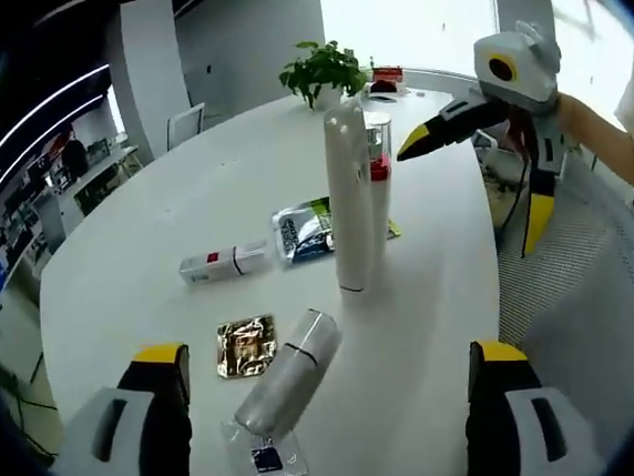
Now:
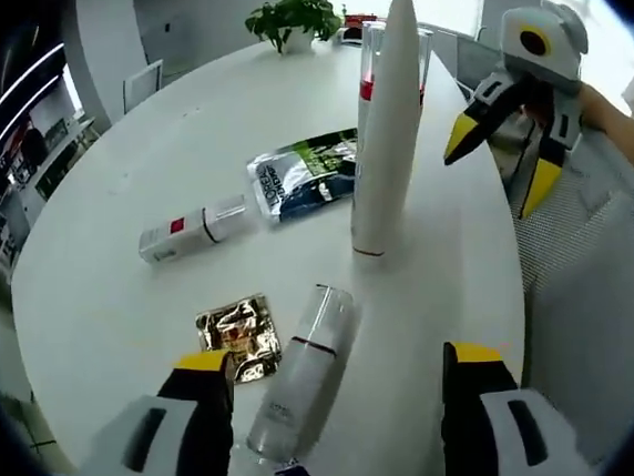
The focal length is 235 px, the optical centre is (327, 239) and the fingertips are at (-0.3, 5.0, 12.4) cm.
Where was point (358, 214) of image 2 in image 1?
[338, 255]
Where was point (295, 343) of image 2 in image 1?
[286, 348]
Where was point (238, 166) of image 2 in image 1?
[265, 217]
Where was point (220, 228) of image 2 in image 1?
[245, 263]
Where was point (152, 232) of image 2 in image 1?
[192, 259]
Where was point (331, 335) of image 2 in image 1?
[314, 345]
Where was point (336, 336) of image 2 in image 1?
[318, 347]
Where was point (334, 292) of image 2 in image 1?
[323, 316]
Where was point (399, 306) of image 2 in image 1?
[375, 333]
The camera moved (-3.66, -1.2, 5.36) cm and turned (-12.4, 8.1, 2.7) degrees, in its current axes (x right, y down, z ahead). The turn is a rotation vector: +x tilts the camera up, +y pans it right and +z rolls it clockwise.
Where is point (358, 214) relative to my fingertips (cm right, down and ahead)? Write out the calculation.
Same point in image 1: (338, 255)
Lens distortion: small
Corrected for the turn = (338, 255) rotated by (12.4, -8.1, -2.7) degrees = (304, 204)
Disparity in x = 304 - 358 = -54 px
Pixels from centre = 304 - 327 = -23 px
Depth = (focal length · move right - pixels from centre · move ahead) / disparity = (235 · (-3.66) - (-23) · 5.36) / (-54) = (-860.1 - (-123.28)) / (-54) = -736.82 / (-54) = 13.6 cm
Right of the camera = (x - centre x) · depth / focal length = (358 - 327) · 13.6 / 235 = 1.8 cm
Down from the camera = (y - centre y) · depth / focal length = (214 - 239) · 13.6 / 235 = -1.4 cm
Offset = (right, down, depth) - fingertips = (1.8, -1.4, 13.6) - (-0.3, 5.0, 12.4) = (2.1, -6.4, 1.2) cm
Between the fingers? no
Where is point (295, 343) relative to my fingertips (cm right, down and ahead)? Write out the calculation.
Same point in image 1: (286, 348)
Lens distortion: too large to triangulate
Estimated depth ≈ 13.2 cm
Right of the camera ≈ -2.0 cm
Down from the camera ≈ 6.3 cm
Offset = (right, down, depth) - fingertips = (-2.0, 6.3, 13.2) - (-0.3, 5.0, 12.4) = (-1.7, 1.3, 0.8) cm
Between the fingers? maybe
